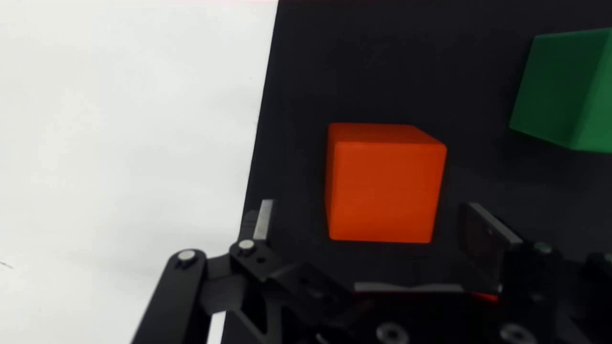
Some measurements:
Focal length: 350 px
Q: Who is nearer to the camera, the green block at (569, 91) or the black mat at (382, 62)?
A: the green block
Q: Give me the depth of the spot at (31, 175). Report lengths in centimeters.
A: 23.1 cm
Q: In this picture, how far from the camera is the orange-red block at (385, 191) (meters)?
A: 0.161 m
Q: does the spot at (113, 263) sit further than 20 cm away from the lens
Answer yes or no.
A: yes
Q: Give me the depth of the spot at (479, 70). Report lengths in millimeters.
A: 200 mm
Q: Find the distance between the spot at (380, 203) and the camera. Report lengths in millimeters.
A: 164 mm
